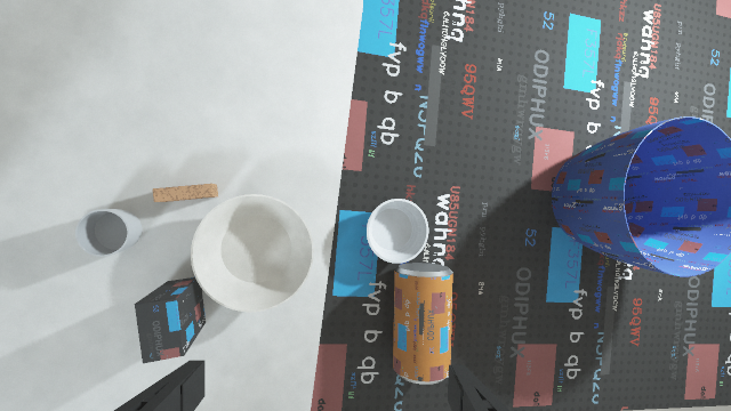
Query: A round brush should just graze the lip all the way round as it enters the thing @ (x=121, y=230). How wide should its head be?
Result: 4.2 cm.
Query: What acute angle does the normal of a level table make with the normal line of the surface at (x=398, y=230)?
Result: 0°.
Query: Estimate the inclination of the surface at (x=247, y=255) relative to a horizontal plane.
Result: 0°.
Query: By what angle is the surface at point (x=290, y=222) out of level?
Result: 57°.
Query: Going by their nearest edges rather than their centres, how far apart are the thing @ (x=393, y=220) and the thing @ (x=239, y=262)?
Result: 6.1 cm.
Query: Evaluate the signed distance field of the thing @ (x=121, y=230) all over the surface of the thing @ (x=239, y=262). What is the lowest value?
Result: 5.7 cm.
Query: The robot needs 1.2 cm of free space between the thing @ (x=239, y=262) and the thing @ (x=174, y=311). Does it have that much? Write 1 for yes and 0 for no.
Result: 0
